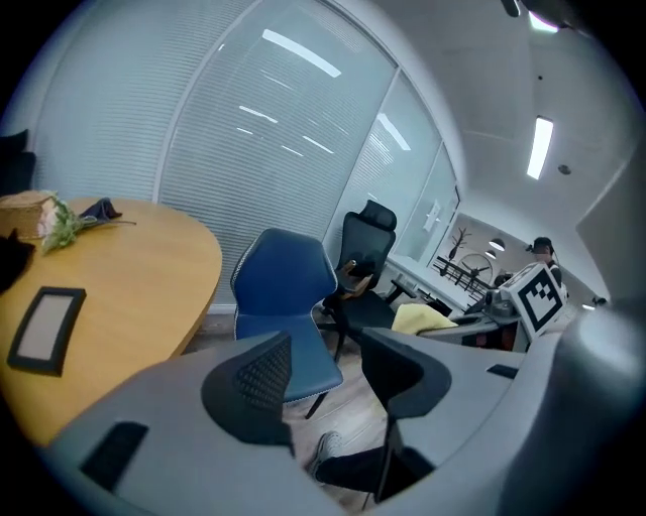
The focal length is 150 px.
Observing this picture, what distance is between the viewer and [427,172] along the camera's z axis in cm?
146.5

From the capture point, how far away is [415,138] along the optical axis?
43.87 inches

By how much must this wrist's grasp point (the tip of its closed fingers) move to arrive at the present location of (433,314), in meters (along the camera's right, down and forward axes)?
(0.138, 0.024, 0.059)

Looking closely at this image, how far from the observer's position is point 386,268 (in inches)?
76.15

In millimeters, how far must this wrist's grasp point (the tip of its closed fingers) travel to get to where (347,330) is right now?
762

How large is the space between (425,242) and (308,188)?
7.748 ft

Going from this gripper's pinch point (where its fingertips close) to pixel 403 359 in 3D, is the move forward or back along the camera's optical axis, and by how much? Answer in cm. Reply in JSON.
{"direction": "back", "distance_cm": 5.4}

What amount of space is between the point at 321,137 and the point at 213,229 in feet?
2.680

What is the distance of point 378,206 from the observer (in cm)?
110.2

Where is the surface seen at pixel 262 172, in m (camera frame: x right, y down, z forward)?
(-0.323, -0.453, 0.725)

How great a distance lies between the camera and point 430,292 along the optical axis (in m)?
1.056

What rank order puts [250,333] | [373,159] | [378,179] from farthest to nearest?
[378,179], [373,159], [250,333]

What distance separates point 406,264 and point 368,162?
101.8 cm

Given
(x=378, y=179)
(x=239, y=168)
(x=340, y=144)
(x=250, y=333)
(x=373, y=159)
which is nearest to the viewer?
(x=250, y=333)

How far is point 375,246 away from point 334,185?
57.1 cm

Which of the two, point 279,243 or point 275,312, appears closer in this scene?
point 279,243

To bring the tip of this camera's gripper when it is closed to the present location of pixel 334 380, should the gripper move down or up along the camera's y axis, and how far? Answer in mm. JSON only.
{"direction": "down", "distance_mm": 415}

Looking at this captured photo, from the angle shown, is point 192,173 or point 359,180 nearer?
point 192,173

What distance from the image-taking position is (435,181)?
5.432 ft

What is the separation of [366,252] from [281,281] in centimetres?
77.5

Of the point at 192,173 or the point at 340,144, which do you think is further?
the point at 340,144

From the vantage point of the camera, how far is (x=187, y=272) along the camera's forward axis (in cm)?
26.7

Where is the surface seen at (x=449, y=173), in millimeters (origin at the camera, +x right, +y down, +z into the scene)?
(1966, -1300, 1792)

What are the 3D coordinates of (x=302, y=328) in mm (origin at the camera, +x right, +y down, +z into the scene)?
(-97, 330, 664)

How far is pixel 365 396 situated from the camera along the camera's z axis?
2.620 feet

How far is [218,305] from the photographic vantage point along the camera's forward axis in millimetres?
948

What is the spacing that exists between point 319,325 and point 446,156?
2656 millimetres
